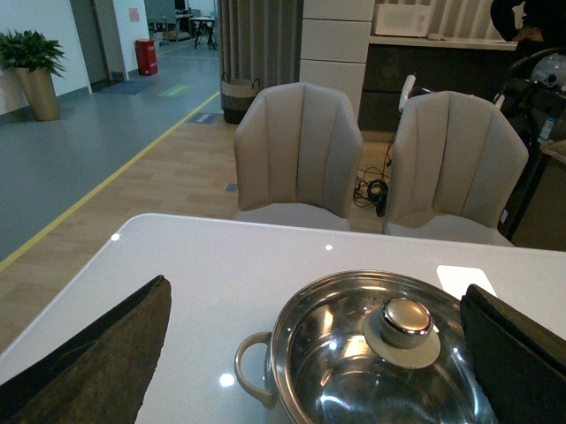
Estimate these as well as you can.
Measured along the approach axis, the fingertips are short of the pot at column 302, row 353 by 191 mm.
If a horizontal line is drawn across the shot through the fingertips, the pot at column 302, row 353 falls below it.
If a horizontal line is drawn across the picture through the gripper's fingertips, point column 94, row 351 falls below it.
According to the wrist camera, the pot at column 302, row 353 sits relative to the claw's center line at 266 mm down.
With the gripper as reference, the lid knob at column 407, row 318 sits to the right.
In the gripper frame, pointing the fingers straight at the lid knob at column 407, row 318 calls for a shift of 101 mm right and 162 mm down.
